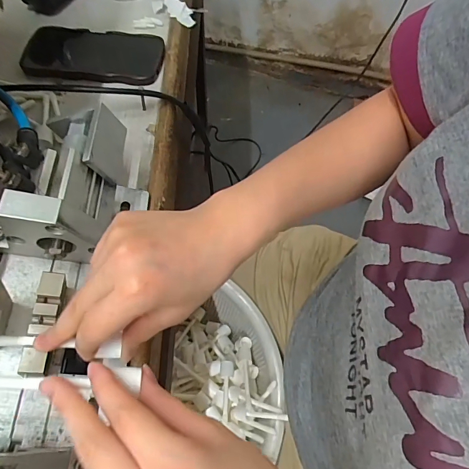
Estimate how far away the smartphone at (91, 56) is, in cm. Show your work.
Edge pixels: (23, 50), (163, 61)
True size across the view ≈ 17.7 cm
Size in the image = √((163 - 23)² + (61 - 50)²) = 140 px
Focal length ≈ 370 px
Depth = focal length · true size / size in the image = 370 · 17.7 / 140 = 46.8 cm
